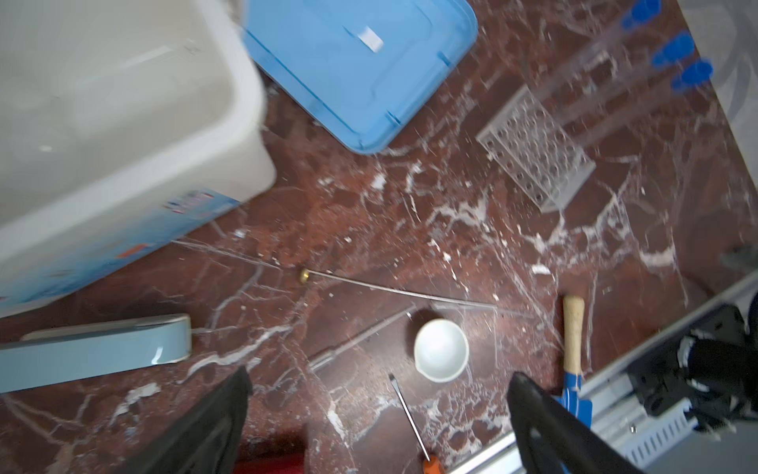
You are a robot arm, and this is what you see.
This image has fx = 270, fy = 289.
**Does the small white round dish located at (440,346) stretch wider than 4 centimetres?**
yes

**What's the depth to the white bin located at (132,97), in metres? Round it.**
0.30 metres

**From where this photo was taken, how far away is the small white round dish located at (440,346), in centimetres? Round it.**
32 centimetres

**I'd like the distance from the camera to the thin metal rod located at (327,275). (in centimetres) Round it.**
31 centimetres

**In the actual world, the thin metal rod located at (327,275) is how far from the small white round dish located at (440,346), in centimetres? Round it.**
16 centimetres

